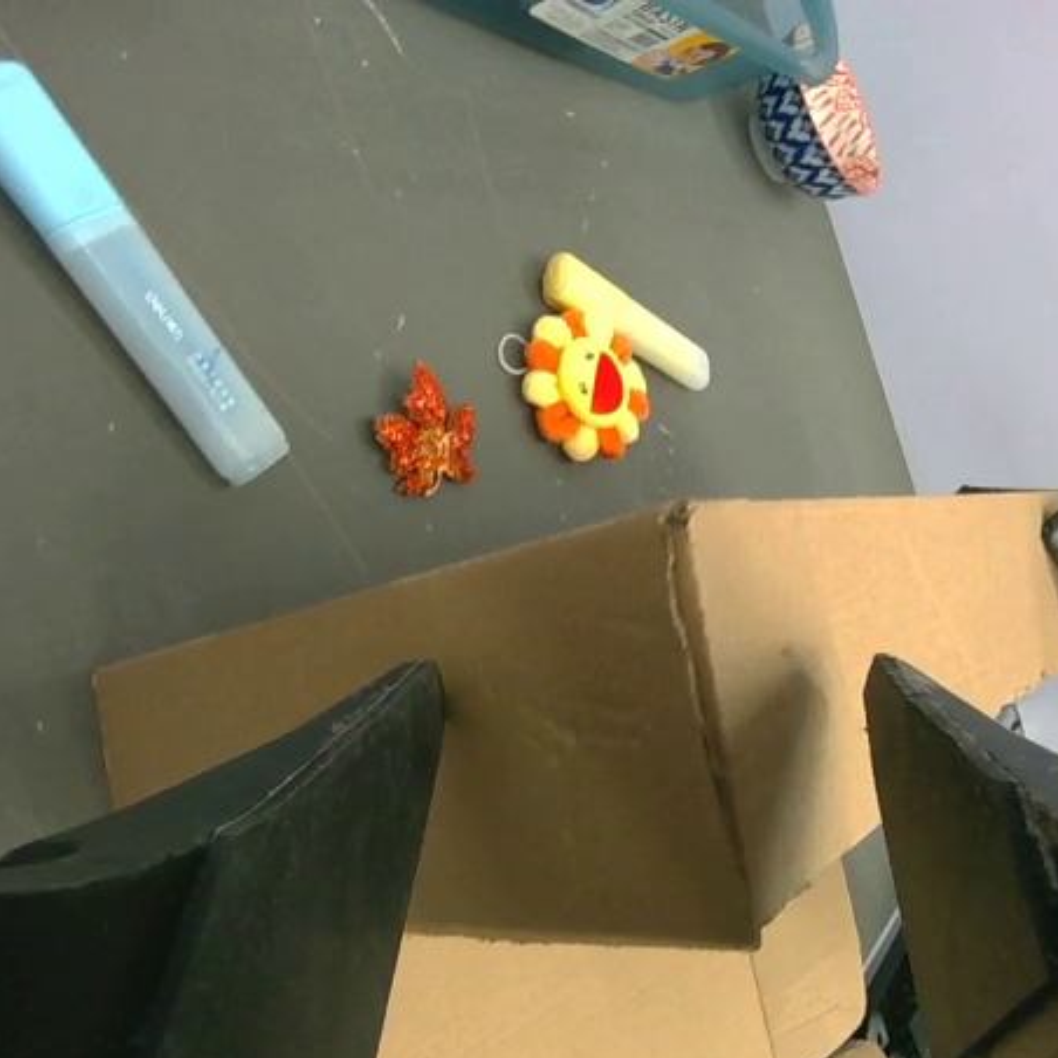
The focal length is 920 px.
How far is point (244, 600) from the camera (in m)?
0.264
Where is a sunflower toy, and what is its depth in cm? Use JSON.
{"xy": [588, 387], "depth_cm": 38.6}
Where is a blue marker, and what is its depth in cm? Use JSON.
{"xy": [1, 106], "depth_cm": 22.2}
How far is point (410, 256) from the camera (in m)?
0.345
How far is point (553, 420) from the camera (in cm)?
37.8
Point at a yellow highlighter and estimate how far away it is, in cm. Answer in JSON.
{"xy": [572, 286], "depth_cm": 39.5}
